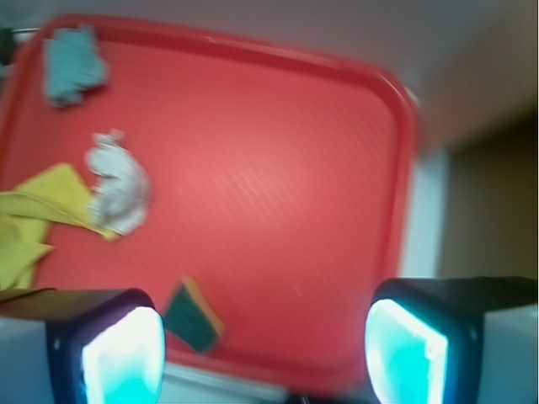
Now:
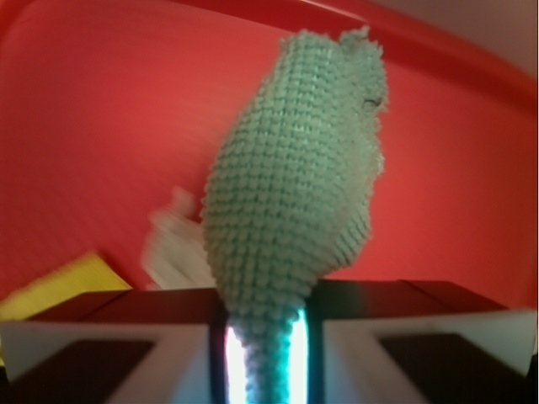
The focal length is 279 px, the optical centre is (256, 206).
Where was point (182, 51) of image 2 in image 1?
[127, 63]
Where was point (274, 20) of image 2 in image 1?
[177, 46]
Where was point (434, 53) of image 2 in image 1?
[277, 56]
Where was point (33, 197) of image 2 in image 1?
[38, 137]
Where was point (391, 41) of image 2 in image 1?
[247, 51]
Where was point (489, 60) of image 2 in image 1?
[322, 56]
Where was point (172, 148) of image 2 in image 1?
[115, 111]
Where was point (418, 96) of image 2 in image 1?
[267, 81]
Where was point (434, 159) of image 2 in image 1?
[281, 117]
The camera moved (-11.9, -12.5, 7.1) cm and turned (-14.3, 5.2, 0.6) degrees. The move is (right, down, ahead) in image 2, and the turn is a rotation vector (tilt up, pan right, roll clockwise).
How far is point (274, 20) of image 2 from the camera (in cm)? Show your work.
In image 1: (177, 46)
Lens distortion: too large to triangulate
Depth by eye ≈ 15.4 cm
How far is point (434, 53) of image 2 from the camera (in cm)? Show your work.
In image 1: (277, 56)
Lens distortion: too large to triangulate
Depth by eye ≈ 16.8 cm
